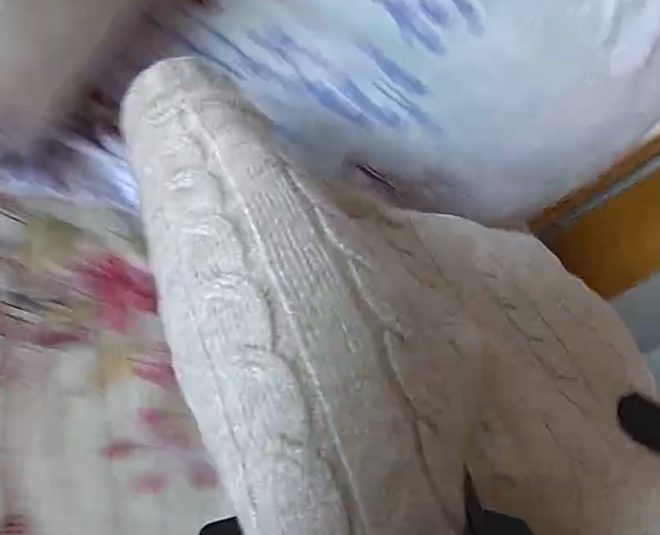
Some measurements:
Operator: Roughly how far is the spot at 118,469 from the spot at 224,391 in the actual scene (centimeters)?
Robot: 9.2
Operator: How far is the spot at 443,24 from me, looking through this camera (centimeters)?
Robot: 24.2
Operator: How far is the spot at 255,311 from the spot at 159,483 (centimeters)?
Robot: 10.2
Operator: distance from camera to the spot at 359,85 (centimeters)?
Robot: 26.4
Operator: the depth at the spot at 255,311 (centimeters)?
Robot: 10.6
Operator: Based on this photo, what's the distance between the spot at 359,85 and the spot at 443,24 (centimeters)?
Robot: 5.5
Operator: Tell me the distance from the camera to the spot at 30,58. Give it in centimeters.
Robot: 15.1
